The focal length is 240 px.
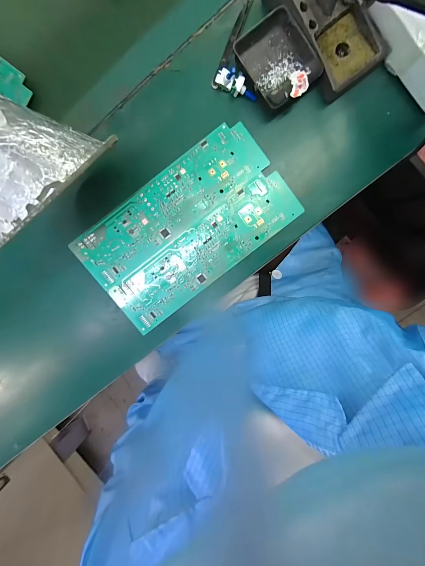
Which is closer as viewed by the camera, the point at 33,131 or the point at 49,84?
the point at 33,131

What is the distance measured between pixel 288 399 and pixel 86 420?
1472 mm

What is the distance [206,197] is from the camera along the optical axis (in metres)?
0.32

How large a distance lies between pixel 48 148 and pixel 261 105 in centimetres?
26.1

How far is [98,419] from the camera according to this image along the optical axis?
137.2 cm

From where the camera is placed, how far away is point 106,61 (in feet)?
1.02

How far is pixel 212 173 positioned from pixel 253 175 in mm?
57

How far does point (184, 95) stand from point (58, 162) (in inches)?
8.23

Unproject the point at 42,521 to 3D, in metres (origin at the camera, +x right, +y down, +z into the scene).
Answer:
(-0.682, 0.959, 1.116)

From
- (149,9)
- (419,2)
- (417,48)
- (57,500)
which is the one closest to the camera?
(419,2)

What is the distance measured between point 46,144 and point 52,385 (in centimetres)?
82.9

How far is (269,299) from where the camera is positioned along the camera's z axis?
0.39 metres

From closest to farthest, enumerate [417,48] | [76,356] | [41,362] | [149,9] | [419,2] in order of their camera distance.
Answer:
1. [419,2]
2. [417,48]
3. [149,9]
4. [41,362]
5. [76,356]

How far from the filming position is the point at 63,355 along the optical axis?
79.2 cm

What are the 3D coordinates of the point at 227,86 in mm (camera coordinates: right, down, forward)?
(21, -264, 290)

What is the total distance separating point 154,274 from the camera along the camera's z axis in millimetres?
342

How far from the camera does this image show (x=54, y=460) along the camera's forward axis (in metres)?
1.19

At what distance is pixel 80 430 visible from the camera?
131.7cm

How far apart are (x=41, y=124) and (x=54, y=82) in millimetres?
192

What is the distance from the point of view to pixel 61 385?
828 mm

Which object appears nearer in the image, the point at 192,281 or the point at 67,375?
the point at 192,281

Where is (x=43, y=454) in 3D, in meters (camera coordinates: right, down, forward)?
(-0.717, 0.723, 1.149)

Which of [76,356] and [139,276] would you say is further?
[76,356]
